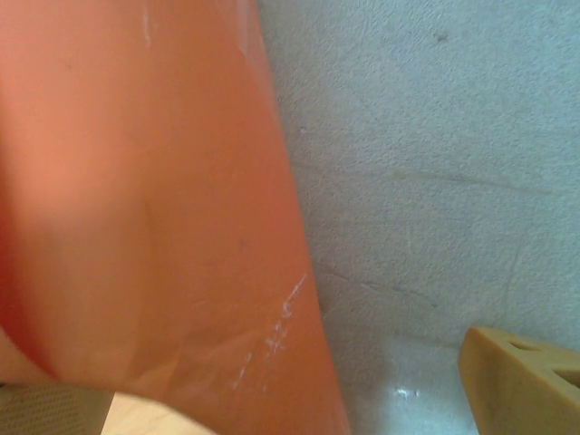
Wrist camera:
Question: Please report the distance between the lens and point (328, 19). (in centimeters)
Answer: It's roughly 9.8 centimeters from the lens.

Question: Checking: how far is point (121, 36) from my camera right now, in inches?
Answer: I'd estimate 4.5 inches.

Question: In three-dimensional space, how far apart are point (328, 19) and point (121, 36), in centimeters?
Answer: Looks like 6.7 centimeters.

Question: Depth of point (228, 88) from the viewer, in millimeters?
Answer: The camera is 108 millimeters from point (228, 88).

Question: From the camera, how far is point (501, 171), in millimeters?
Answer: It's about 87 millimeters away.

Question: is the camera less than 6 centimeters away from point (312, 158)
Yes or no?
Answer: no

